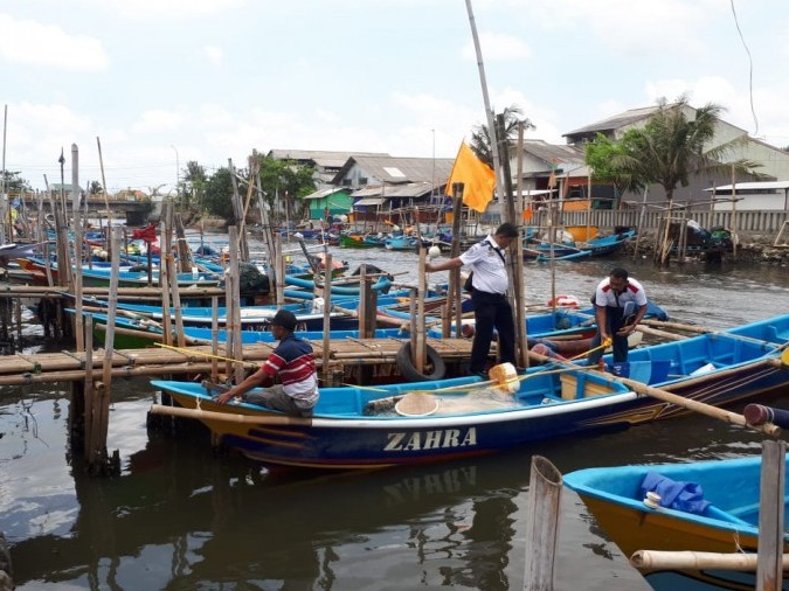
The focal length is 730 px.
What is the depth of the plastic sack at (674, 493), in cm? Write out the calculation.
Edge pixels: (640, 484), (709, 503)
Real size ≈ 40.8 cm
Size in the image = √((709 − 640)² + (503 − 484)²) = 72 px
Distance from the camera = focal length × real size / size in the image = 730 × 40.8 / 72 = 413.7 cm
